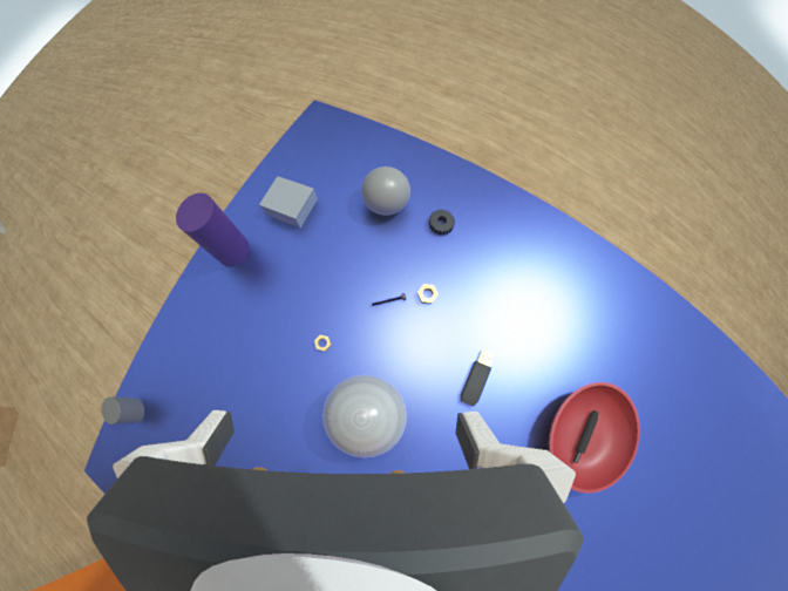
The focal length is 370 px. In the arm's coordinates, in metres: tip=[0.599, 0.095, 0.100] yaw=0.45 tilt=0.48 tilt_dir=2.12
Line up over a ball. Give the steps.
Ball: at (364, 416)
Spot straight below the gripper: (363, 411)
Gap right in the image ≈ 0.000 m
Gap up in the image ≈ -0.004 m
Image right, in the arm's axes = (cos(yaw), sin(yaw)) = (cos(0.45), sin(0.45)) = (0.900, 0.435)
Image up, in the arm's axes = (-sin(yaw), cos(yaw)) = (-0.435, 0.900)
Move = gap right × image right + gap up × image up = 0.000 × (0.900, 0.435) + (-0.004) × (-0.435, 0.900) = (0.002, -0.004) m
Target = tip + move = (0.599, 0.095) + (0.002, -0.004) = (0.601, 0.091) m
Length of the move = √(0.002² + (-0.004)²) = 0.004 m
Lined up before moving (within 0.02 m)? 0.004 < 0.02, so yes
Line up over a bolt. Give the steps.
Bolt: at (391, 299)
Spot straight below the gripper: (363, 411)
Gap right in the image ≈ 0.022 m
Gap up in the image ≈ 0.097 m
Image right, in the arm's axes = (cos(yaw), sin(yaw)) = (cos(0.45), sin(0.45)) = (0.900, 0.435)
Image up, in the arm's axes = (-sin(yaw), cos(yaw)) = (-0.435, 0.900)
Move = gap right × image right + gap up × image up = 0.022 × (0.900, 0.435) + 0.097 × (-0.435, 0.900) = (-0.022, 0.097) m
Target = tip + move = (0.599, 0.095) + (-0.022, 0.097) = (0.577, 0.192) m
Length of the move = √((-0.022)² + 0.097²) = 0.099 m
Lined up before moving (within 0.02 m)? 0.099 ≥ 0.02, so no
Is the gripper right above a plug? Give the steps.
Plug: at (477, 379)
Spot straight below the gripper: (363, 411)
Gap right in the image ≈ 0.097 m
Gap up in the image ≈ 0.022 m
Image right, in the arm's axes = (cos(yaw), sin(yaw)) = (cos(0.45), sin(0.45)) = (0.900, 0.435)
Image up, in the arm's axes = (-sin(yaw), cos(yaw)) = (-0.435, 0.900)
Move = gap right × image right + gap up × image up = 0.097 × (0.900, 0.435) + 0.022 × (-0.435, 0.900) = (0.078, 0.062) m
Target = tip + move = (0.599, 0.095) + (0.078, 0.062) = (0.677, 0.157) m
Length of the move = √(0.078² + 0.062²) = 0.100 m
Lined up (within 0.02 m)? 0.100 ≥ 0.02, so no
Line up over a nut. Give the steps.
Nut: at (320, 338)
Spot straight below the gripper: (363, 411)
Gap right in the image ≈ -0.042 m
Gap up in the image ≈ 0.062 m
Image right, in the arm's axes = (cos(yaw), sin(yaw)) = (cos(0.45), sin(0.45)) = (0.900, 0.435)
Image up, in the arm's axes = (-sin(yaw), cos(yaw)) = (-0.435, 0.900)
Move = gap right × image right + gap up × image up = -0.042 × (0.900, 0.435) + 0.062 × (-0.435, 0.900) = (-0.065, 0.038) m
Target = tip + move = (0.599, 0.095) + (-0.065, 0.038) = (0.534, 0.133) m
Length of the move = √((-0.065)² + 0.038²) = 0.075 m
Lined up before moving (within 0.02 m)? 0.075 ≥ 0.02, so no
